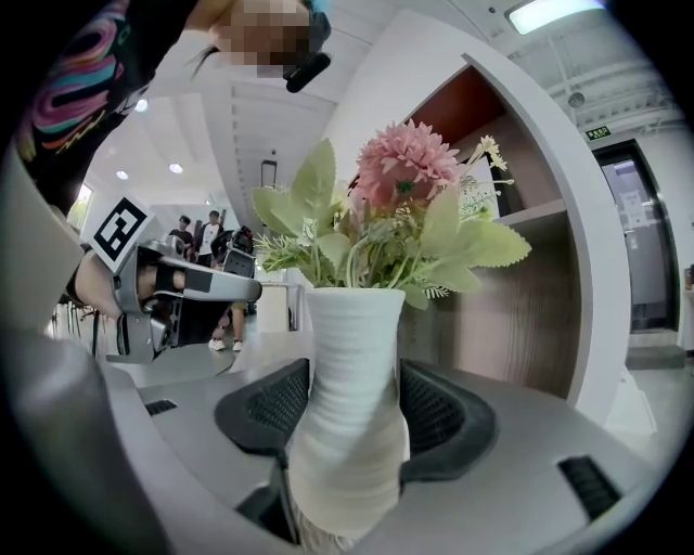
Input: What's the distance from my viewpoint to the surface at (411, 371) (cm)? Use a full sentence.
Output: The surface at (411, 371) sits 8.2 cm from the camera.
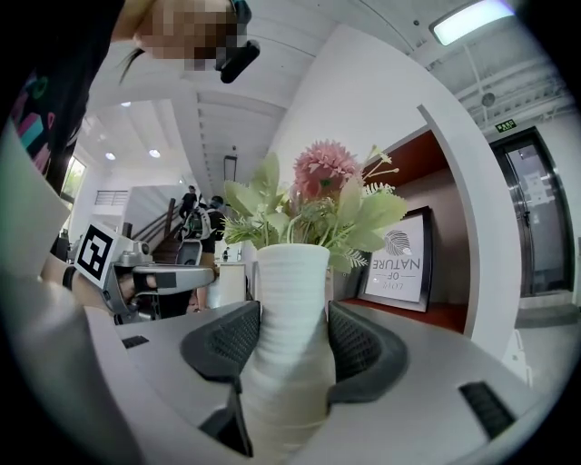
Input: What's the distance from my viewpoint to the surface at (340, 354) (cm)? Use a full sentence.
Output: The surface at (340, 354) sits 7.3 cm from the camera.
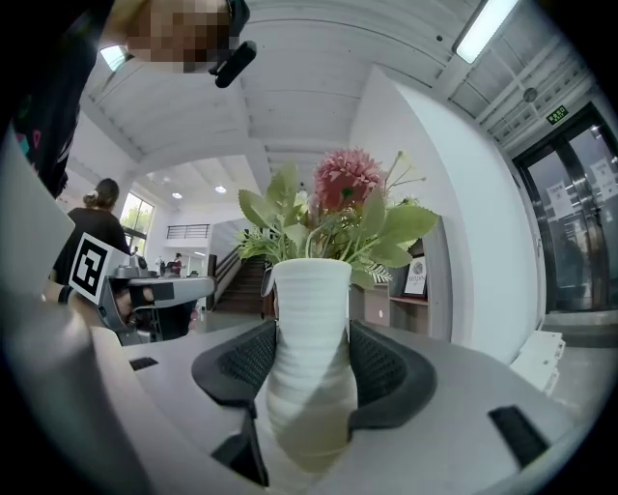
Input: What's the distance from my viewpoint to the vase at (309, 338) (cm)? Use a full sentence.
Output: The vase at (309, 338) sits 8.5 cm from the camera.
